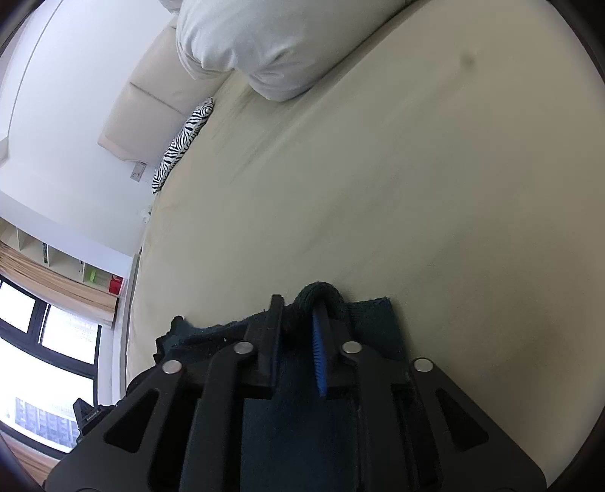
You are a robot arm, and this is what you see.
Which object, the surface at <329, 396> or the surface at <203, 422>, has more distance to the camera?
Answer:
the surface at <329, 396>
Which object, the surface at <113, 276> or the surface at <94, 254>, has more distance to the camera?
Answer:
the surface at <113, 276>
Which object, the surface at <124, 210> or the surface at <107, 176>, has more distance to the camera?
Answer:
the surface at <124, 210>
